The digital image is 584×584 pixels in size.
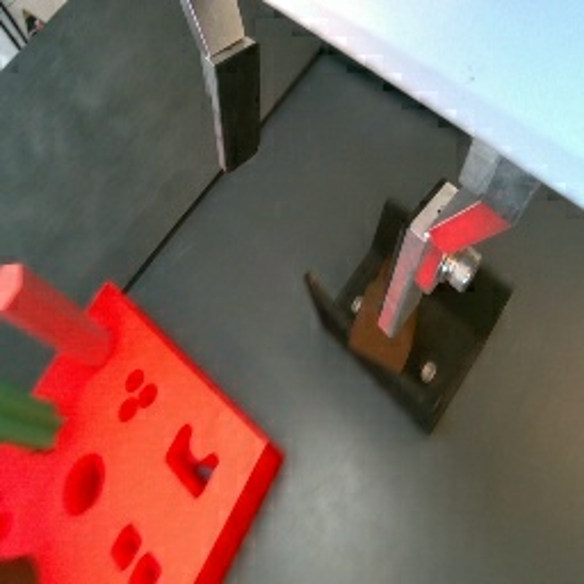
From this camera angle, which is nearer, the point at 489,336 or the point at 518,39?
the point at 518,39

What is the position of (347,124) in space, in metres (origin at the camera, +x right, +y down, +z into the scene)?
(0.075, -0.153, 0.426)

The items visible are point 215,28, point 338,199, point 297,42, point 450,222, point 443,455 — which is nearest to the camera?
point 450,222

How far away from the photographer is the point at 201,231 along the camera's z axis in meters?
0.433

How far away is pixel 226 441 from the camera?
0.923 ft

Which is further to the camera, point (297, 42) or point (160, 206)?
point (297, 42)

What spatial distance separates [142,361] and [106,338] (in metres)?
0.043

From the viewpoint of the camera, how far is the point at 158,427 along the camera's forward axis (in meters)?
0.302

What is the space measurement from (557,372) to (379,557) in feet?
0.575

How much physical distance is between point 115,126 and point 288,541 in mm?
374

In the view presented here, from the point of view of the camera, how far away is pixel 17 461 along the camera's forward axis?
1.091 ft

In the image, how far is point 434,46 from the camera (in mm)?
70

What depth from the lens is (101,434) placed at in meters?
0.316

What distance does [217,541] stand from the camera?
260 mm

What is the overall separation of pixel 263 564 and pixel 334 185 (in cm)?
28.9

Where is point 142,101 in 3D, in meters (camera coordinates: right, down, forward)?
(-0.166, -0.168, 0.412)

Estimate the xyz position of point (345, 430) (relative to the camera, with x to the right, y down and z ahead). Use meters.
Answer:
(0.052, 0.087, 0.307)

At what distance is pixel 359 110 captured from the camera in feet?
1.406

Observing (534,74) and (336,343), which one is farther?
(336,343)

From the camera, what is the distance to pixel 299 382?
334mm

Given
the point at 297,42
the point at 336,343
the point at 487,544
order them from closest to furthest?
the point at 487,544
the point at 336,343
the point at 297,42

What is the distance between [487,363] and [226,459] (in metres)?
0.219

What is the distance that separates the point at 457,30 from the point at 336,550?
282 mm
